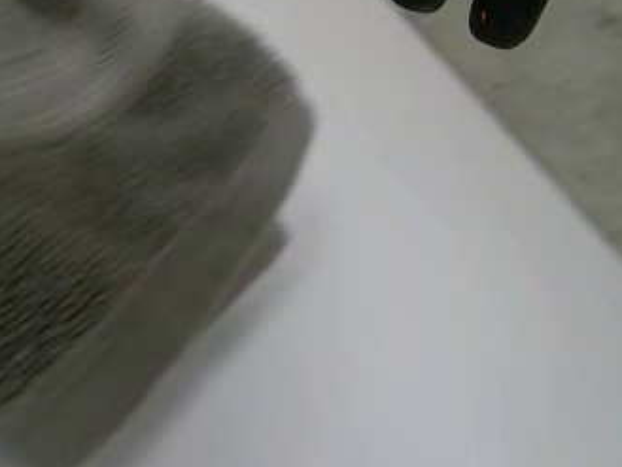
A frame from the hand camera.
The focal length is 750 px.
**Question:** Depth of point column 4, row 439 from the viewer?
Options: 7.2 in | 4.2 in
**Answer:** 7.2 in

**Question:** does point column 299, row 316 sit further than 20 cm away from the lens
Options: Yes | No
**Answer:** Yes

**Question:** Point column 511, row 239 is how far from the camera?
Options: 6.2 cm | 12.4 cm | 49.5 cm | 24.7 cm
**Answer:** 49.5 cm

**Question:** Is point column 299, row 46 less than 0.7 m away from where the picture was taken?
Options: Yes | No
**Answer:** Yes

